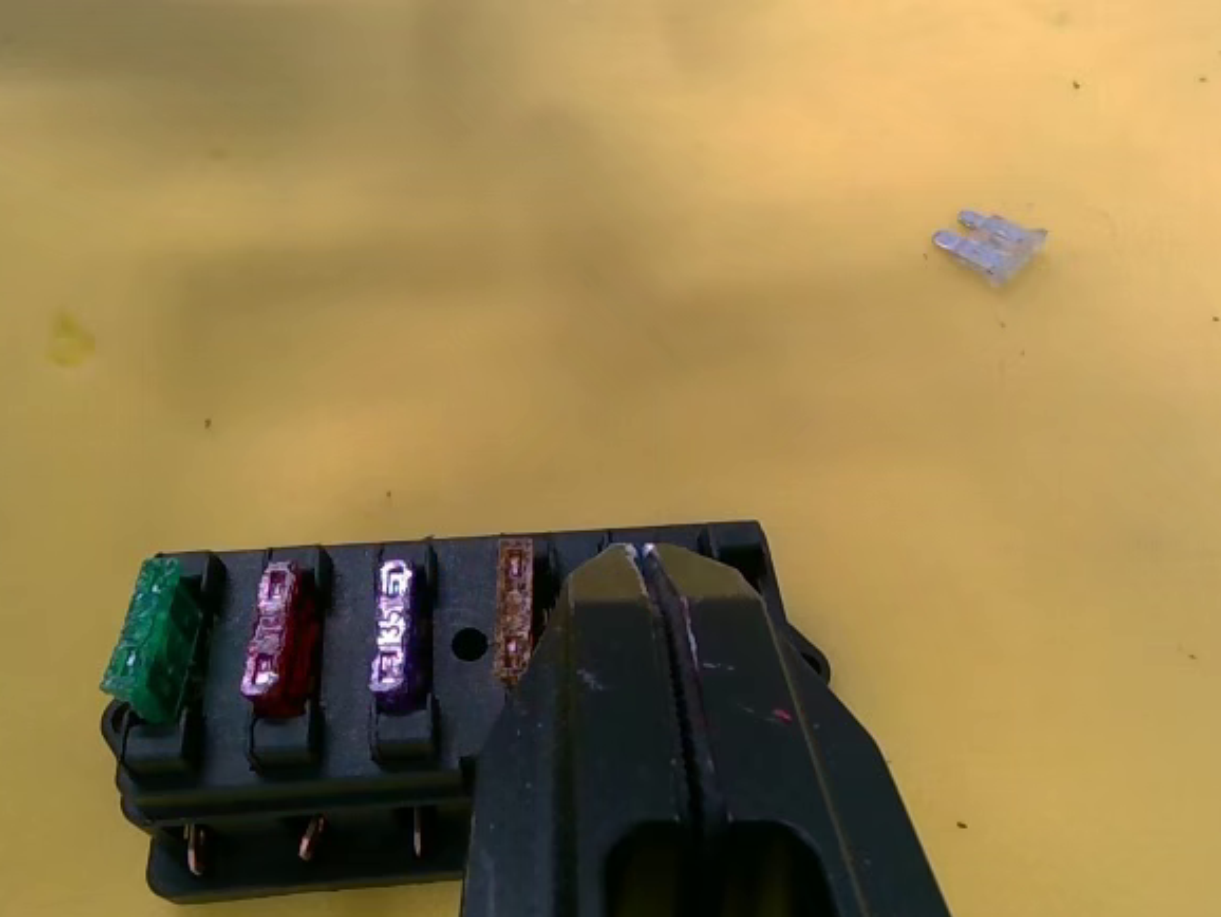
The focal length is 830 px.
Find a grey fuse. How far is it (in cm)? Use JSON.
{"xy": [991, 248], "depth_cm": 18.6}
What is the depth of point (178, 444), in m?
0.163
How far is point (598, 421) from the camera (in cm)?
16.6
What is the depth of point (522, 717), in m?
0.066
